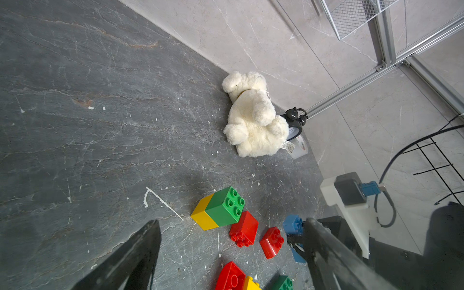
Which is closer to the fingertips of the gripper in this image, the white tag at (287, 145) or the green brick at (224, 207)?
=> green brick
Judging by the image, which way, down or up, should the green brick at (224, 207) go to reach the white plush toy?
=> up
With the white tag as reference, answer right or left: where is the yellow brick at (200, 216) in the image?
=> left
